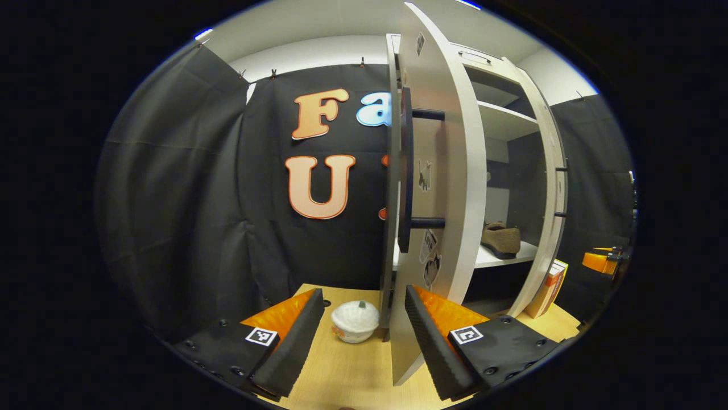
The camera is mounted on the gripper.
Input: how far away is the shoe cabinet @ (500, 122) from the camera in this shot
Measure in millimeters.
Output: 408 mm
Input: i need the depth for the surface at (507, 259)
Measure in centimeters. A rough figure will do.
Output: 34 cm
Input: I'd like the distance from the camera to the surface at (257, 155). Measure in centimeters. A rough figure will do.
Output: 82 cm
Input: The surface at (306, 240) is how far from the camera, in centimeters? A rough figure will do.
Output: 88 cm
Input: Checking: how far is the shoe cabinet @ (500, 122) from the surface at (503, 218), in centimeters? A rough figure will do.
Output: 45 cm
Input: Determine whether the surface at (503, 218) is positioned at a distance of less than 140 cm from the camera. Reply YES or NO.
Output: YES
